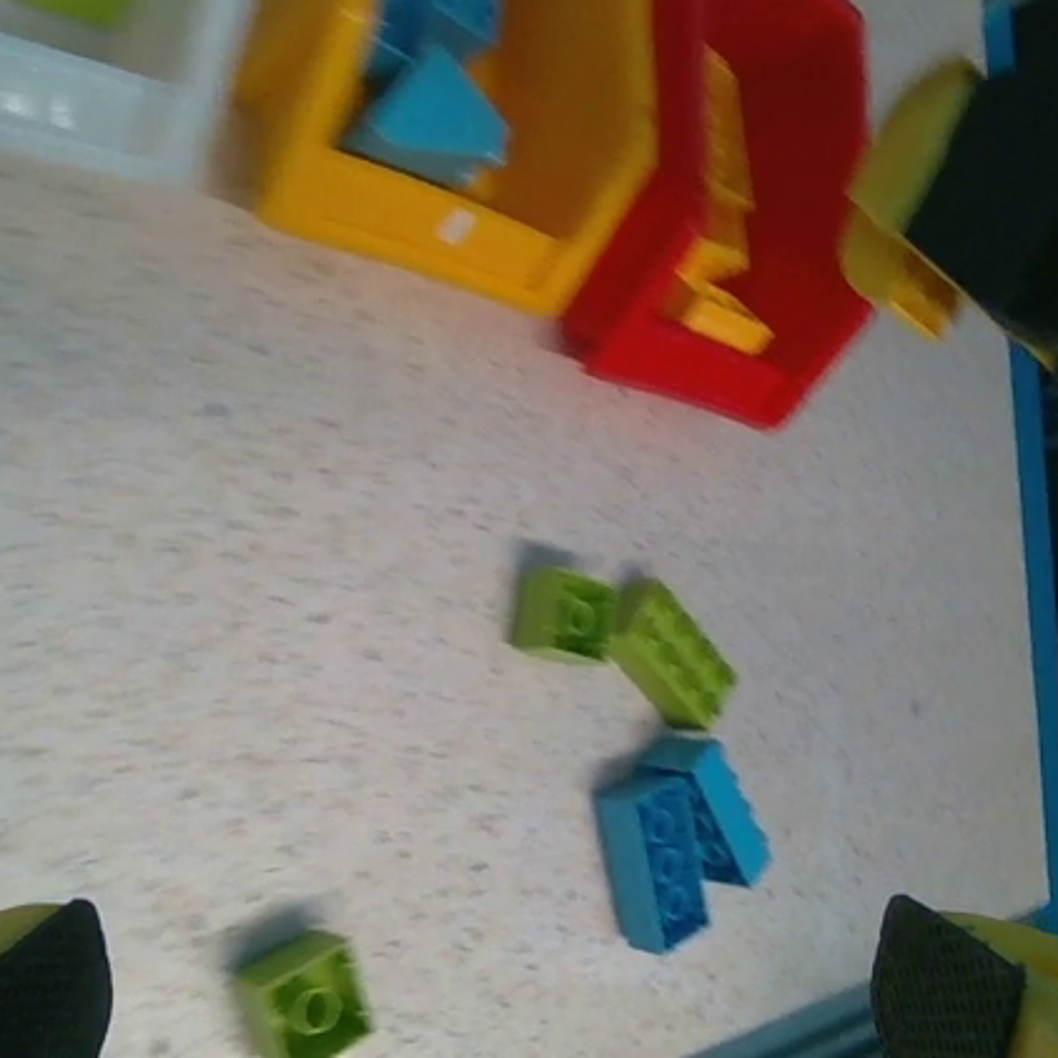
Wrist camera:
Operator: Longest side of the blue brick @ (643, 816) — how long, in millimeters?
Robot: 71 mm or so.
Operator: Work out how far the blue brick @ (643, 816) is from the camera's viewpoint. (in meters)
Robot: The blue brick @ (643, 816) sits about 0.388 m away.
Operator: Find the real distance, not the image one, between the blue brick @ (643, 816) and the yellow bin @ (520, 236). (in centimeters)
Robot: Approximately 22.3 cm.
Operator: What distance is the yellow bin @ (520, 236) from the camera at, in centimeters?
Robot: Its depth is about 33.5 cm.
